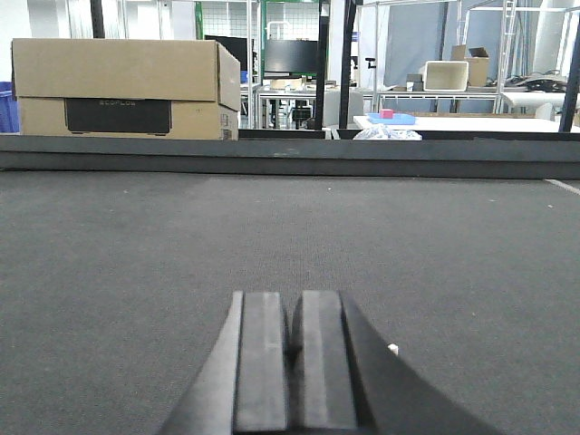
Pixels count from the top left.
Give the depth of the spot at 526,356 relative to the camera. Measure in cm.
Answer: 38.0 cm
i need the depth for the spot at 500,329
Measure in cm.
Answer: 41.9 cm
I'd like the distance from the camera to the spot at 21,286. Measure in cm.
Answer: 49.2 cm
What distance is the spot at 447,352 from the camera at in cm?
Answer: 38.5 cm
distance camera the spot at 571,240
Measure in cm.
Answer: 63.3 cm
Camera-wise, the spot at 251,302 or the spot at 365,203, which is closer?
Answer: the spot at 251,302
